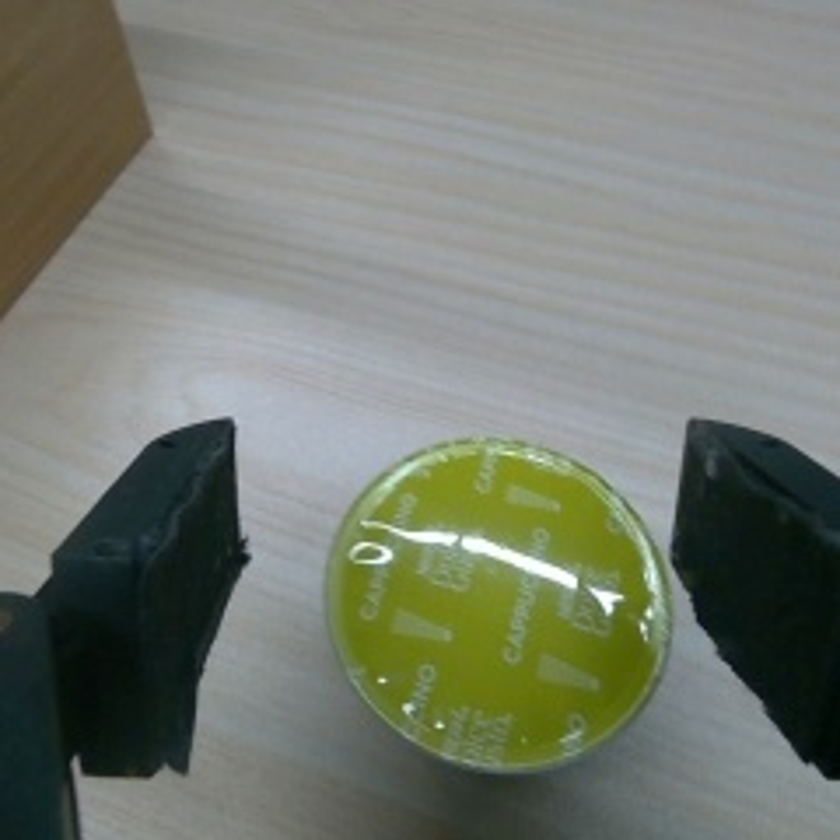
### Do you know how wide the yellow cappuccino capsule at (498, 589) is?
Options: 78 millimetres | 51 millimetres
51 millimetres

